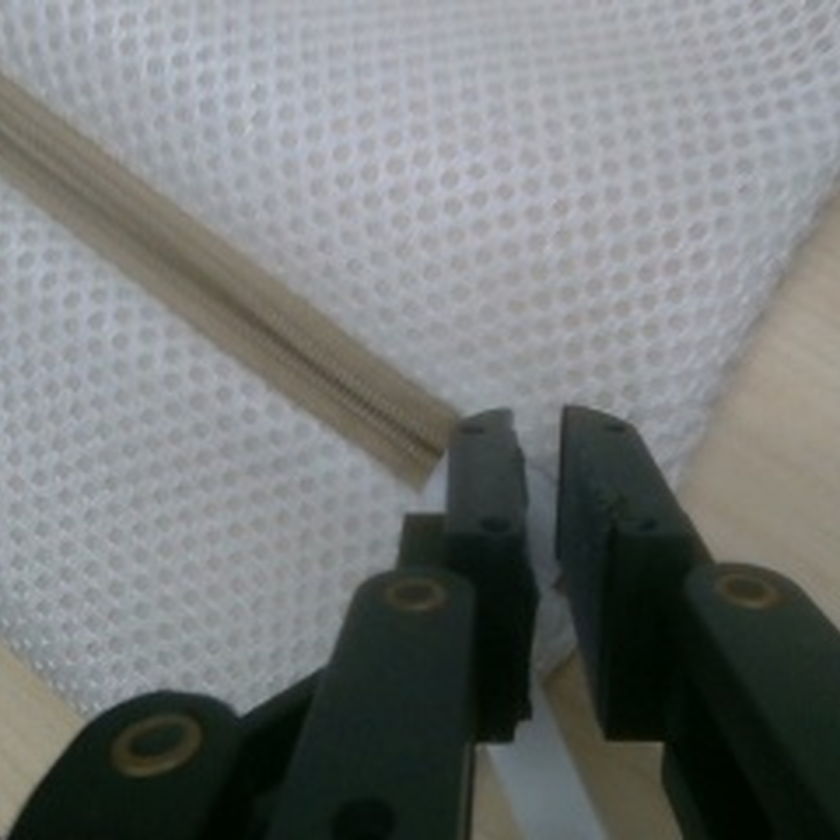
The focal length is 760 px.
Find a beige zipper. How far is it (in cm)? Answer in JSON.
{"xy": [260, 323], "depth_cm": 10.2}
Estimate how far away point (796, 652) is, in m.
0.06
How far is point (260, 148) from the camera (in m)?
0.10
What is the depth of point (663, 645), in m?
0.07
